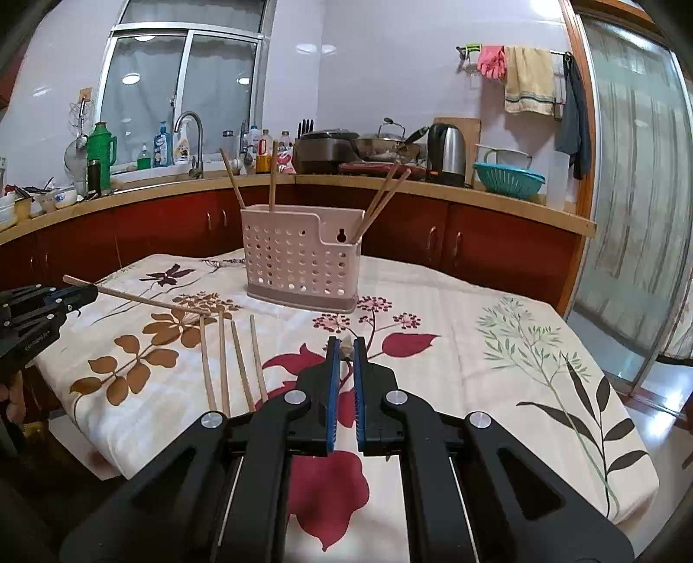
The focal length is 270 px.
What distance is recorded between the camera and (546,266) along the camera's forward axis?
0.541 metres

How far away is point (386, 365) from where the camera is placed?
0.972 ft

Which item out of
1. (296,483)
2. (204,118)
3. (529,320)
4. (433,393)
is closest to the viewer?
(296,483)

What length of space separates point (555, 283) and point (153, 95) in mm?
2112

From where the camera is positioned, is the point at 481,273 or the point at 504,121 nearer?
the point at 481,273

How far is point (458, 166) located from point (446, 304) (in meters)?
0.616

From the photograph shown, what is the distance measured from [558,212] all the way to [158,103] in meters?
1.972

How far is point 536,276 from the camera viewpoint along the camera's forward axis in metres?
0.568

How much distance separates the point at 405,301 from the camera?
0.447m

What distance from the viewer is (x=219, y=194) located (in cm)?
89.7

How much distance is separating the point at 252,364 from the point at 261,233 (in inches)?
7.69

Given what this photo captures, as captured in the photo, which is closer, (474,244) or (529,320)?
(529,320)

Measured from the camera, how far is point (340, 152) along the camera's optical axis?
3.879ft

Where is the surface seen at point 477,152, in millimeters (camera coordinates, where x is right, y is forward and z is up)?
(588, 1002, 570)

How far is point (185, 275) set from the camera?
497 millimetres

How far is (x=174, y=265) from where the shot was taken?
1.813 feet

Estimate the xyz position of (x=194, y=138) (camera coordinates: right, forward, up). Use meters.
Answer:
(-0.894, 1.217, 0.823)
